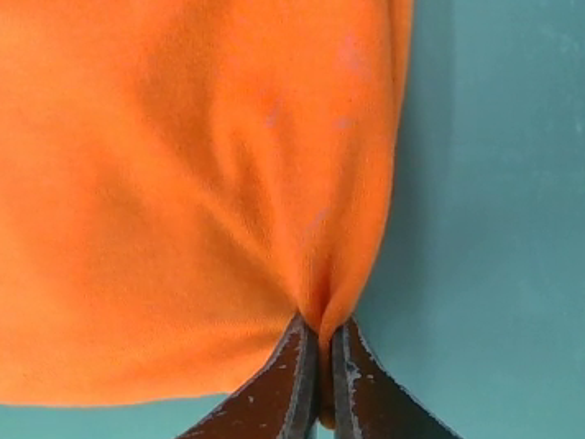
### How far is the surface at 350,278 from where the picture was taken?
134 millimeters

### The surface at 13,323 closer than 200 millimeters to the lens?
yes

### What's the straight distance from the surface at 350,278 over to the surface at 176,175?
42 millimeters

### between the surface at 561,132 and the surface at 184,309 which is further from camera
the surface at 184,309

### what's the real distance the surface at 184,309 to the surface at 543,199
81 millimeters

